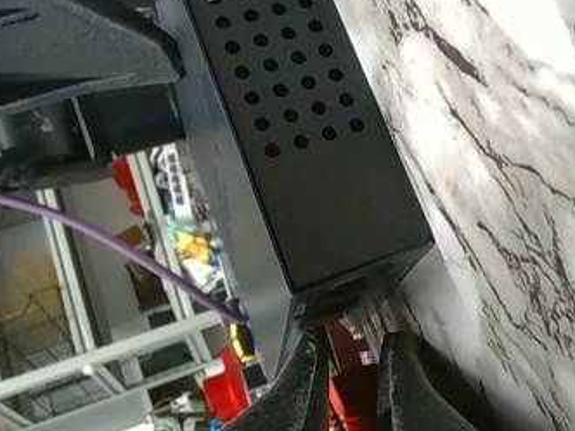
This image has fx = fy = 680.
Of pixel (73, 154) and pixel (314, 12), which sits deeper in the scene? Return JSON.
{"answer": "pixel (73, 154)"}
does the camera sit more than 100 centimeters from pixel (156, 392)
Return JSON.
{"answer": true}
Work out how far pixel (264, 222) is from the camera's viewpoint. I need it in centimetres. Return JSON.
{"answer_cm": 11.1}
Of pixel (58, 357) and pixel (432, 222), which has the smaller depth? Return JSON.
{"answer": "pixel (432, 222)"}
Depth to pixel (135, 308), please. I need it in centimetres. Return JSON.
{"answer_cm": 236.7}
